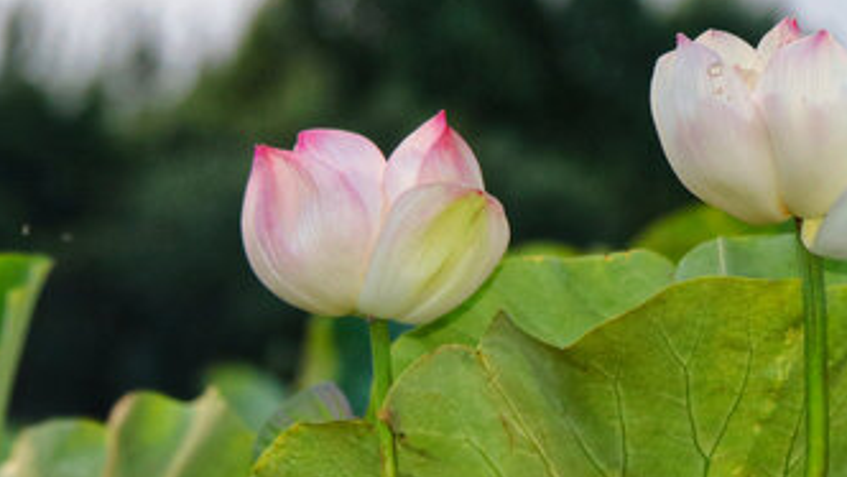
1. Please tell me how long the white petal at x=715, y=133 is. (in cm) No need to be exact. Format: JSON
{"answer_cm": 10}
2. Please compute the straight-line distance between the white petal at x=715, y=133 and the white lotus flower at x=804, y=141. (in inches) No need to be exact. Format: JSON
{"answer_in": 2}
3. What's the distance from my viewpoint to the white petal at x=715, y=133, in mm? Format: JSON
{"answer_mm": 1326}
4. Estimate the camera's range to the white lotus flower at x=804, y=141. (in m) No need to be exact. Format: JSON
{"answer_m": 1.32}
